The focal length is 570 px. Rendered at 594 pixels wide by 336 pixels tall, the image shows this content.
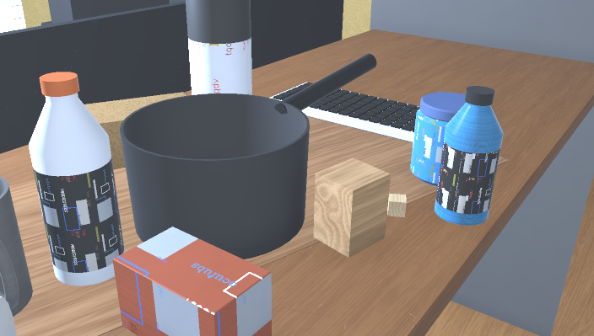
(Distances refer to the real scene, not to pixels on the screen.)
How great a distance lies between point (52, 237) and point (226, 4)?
38.1cm

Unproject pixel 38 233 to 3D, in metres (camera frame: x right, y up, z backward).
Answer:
(-0.280, -0.071, -0.626)

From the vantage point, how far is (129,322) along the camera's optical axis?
48.2 centimetres

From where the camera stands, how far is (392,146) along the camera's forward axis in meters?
0.857

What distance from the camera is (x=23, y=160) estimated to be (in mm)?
797

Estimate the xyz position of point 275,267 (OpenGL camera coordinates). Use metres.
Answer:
(-0.022, -0.100, -0.576)

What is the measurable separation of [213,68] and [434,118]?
0.304m

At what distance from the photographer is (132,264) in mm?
456

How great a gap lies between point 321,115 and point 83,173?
51.3 centimetres

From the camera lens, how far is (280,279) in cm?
55.8

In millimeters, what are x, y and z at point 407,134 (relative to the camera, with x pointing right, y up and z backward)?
(169, 51, -871)

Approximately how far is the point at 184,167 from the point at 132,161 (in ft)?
0.224

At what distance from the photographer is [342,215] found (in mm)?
580

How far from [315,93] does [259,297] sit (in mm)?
327

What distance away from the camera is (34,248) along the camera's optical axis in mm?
600

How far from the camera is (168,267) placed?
0.452 meters

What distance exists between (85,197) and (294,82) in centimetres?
69.7

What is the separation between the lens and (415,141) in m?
0.745
